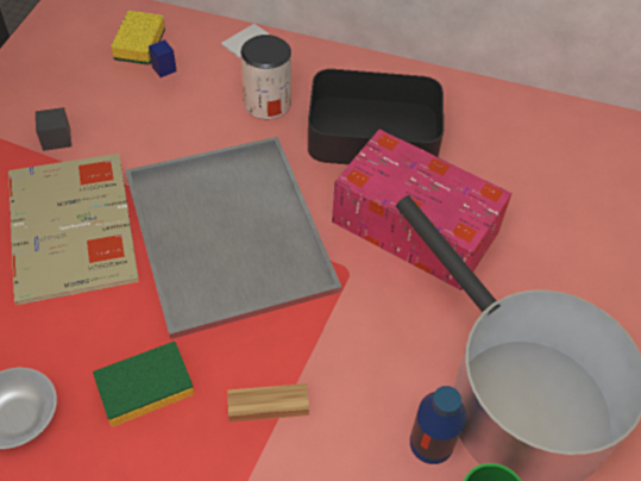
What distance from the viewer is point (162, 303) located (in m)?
1.03

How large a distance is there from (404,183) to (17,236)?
0.52 metres

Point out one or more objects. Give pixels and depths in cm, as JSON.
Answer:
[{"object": "box", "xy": [433, 189], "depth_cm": 105.9}, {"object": "bin", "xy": [371, 111], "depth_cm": 126.2}, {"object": "block", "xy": [52, 129], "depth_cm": 116.6}]

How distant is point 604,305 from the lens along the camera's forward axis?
1.06 meters

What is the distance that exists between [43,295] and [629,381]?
718 millimetres

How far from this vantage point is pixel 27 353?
39.32 inches

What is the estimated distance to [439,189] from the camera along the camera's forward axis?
41.70 inches

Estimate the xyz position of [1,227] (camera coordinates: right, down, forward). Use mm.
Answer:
(-429, -17, 1110)

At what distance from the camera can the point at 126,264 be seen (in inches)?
42.08

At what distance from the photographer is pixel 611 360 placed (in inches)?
37.24

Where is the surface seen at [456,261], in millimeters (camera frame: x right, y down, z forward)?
(159, 24, 944)

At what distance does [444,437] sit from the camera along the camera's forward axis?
0.87m

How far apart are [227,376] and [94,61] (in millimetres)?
611

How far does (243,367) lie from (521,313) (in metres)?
0.34

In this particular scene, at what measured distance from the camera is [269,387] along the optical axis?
96.1 cm
